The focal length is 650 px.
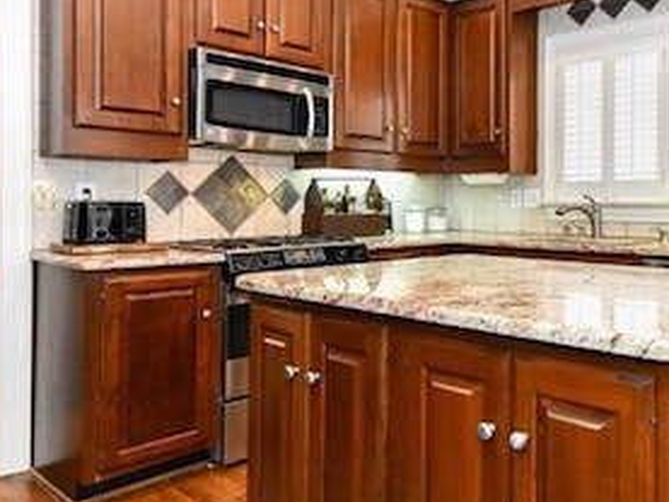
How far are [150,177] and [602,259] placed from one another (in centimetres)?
221

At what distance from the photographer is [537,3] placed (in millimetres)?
3574

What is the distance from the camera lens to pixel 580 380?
1047 millimetres

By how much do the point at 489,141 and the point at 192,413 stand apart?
7.37 feet

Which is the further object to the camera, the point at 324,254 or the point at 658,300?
the point at 324,254

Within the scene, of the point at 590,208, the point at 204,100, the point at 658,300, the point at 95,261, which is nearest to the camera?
the point at 658,300

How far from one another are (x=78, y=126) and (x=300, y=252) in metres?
1.01

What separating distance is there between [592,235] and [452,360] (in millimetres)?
2724

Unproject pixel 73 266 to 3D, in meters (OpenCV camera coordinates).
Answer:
(-0.90, 0.04, 2.65)

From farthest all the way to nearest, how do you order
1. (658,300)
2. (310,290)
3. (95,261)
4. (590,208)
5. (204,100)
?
(590,208)
(204,100)
(95,261)
(310,290)
(658,300)

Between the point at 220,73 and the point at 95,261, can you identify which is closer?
the point at 95,261

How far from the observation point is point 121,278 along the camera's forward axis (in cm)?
265

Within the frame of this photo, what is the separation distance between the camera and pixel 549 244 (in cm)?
328

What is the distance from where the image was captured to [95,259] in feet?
8.64

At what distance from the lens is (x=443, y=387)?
1.30 m

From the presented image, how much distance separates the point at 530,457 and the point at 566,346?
22cm

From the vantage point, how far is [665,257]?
2.69 m

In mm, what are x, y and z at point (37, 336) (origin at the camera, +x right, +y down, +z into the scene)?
(-1159, 333, 3053)

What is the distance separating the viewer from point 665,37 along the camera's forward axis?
3.25m

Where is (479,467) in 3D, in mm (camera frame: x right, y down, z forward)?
(281, 405, 1233)

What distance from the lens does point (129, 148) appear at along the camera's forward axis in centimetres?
298

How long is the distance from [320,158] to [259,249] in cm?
91

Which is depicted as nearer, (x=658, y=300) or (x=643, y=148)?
(x=658, y=300)
